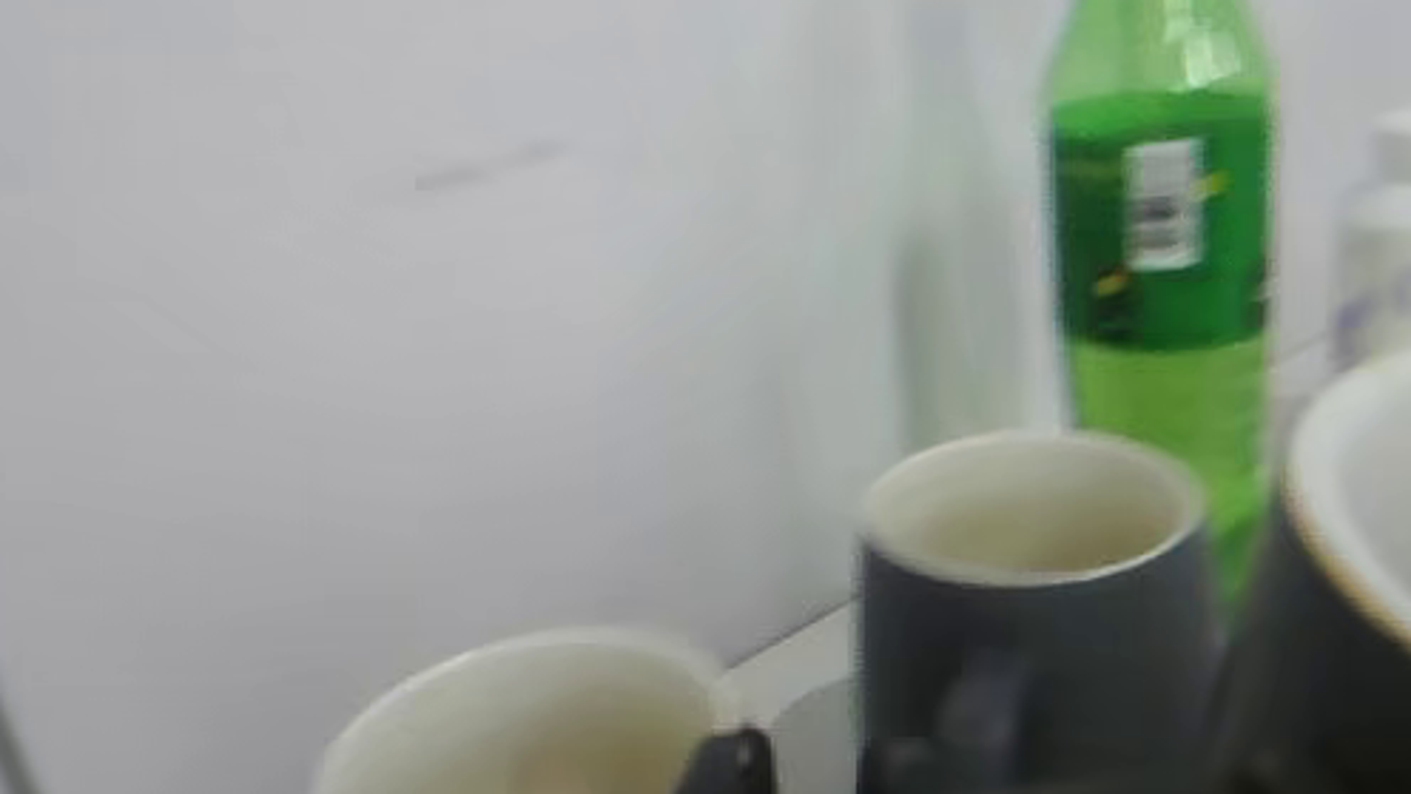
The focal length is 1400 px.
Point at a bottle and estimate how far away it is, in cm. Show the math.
Pixel: (1162, 69)
Endpoints: (1053, 212), (1270, 212)
Size in pixels = 1270 − 1053 = 217 px
Real size ≈ 5.5 cm
Depth = focal length × real size / size in pixels = 1400 × 5.5 / 217 = 35.5 cm
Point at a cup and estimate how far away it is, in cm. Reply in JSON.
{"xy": [499, 786], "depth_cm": 29.5}
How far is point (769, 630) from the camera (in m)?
0.448
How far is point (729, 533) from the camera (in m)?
0.427
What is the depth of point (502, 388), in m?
0.363
